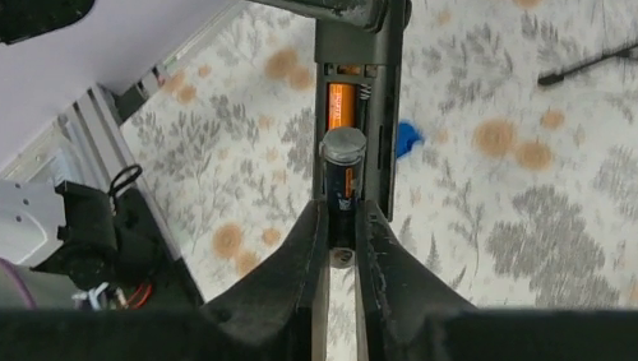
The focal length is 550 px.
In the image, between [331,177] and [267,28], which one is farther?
[267,28]

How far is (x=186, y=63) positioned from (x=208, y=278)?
1.002 ft

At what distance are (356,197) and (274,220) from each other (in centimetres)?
46.3

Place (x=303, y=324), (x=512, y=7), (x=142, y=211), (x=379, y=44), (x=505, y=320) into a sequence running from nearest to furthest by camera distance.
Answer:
(x=505, y=320) → (x=303, y=324) → (x=379, y=44) → (x=512, y=7) → (x=142, y=211)

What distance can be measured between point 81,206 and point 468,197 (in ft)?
1.212

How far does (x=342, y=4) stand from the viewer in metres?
0.200

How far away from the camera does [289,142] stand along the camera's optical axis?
0.623 meters

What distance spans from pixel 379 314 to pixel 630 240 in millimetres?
438

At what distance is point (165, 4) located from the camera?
78.6 centimetres

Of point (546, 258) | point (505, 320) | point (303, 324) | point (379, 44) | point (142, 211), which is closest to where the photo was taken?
point (505, 320)

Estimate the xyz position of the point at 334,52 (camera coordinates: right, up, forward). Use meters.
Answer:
(0.007, 0.051, 0.217)

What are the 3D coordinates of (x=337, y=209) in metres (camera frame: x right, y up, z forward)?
(0.005, -0.007, 0.138)

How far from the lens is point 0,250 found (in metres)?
0.492

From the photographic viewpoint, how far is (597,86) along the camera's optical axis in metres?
0.487

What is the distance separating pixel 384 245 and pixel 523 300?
1.302 feet

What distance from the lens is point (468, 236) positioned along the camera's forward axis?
0.498 metres

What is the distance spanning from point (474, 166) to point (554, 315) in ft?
1.643

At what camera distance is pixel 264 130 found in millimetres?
646

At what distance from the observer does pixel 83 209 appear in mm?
545

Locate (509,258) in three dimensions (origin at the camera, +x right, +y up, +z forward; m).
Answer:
(0.166, -0.067, 0.476)

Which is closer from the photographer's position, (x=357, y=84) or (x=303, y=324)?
(x=303, y=324)

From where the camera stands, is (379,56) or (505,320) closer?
(505,320)

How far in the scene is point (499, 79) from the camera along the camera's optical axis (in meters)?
0.533
